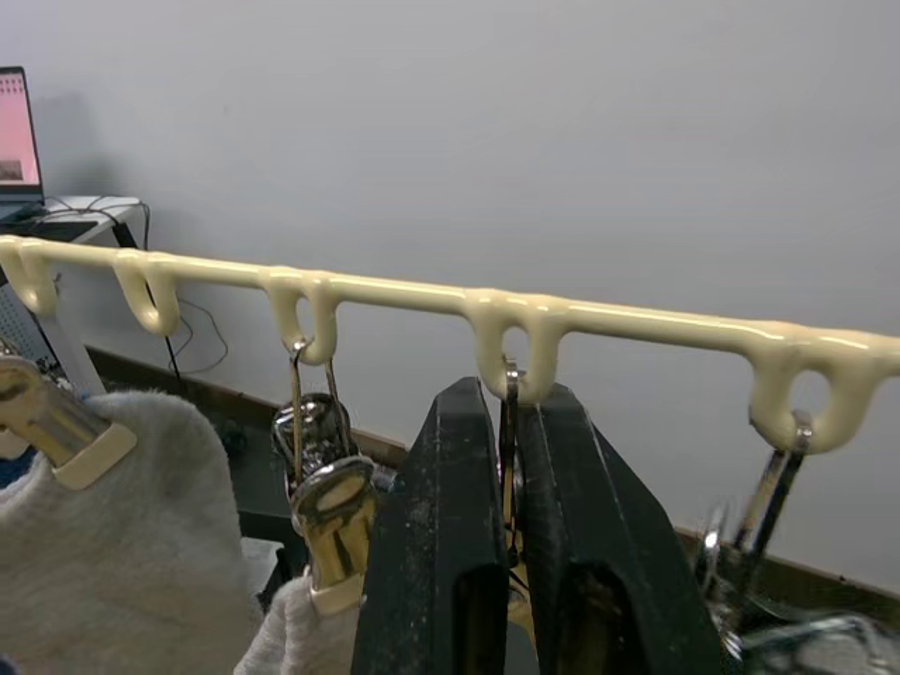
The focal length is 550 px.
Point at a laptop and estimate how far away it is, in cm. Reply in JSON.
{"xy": [20, 169], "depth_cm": 96.8}
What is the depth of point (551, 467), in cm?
7.1
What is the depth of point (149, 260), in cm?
11.5
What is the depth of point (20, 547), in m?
0.124
